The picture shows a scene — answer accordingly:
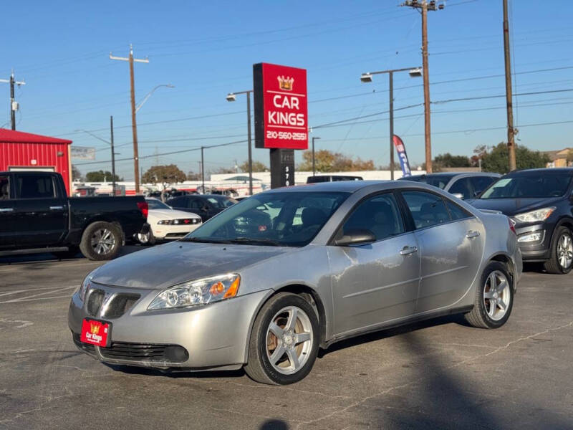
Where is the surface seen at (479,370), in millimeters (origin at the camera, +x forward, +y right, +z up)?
(5801, 1564, -1256)

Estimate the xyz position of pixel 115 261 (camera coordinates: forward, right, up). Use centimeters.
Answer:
(594, -142, -39)

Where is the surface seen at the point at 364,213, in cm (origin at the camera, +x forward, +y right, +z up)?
(630, 69, 1)

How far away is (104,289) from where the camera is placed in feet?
17.7

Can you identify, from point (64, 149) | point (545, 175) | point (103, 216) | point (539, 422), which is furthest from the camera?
point (64, 149)

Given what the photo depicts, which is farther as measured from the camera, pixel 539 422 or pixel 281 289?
pixel 281 289

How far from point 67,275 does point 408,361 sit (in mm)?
8209

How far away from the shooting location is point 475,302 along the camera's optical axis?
7.09m

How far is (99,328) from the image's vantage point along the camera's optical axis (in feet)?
17.3

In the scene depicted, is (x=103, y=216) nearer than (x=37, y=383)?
No

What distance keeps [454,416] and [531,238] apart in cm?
709

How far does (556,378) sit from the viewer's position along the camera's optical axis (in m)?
5.54

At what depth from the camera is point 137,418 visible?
472 cm

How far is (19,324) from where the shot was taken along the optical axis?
8016 millimetres

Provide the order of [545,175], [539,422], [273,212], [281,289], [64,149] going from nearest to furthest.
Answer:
[539,422]
[281,289]
[273,212]
[545,175]
[64,149]

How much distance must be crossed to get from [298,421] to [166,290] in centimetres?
133

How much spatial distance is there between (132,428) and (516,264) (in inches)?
185

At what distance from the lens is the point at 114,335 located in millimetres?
5148

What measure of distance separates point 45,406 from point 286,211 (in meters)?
2.61

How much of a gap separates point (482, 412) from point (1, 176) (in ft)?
38.7

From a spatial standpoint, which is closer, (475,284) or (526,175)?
(475,284)

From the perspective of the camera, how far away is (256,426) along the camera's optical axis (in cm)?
454

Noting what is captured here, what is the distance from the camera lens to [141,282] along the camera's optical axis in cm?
528
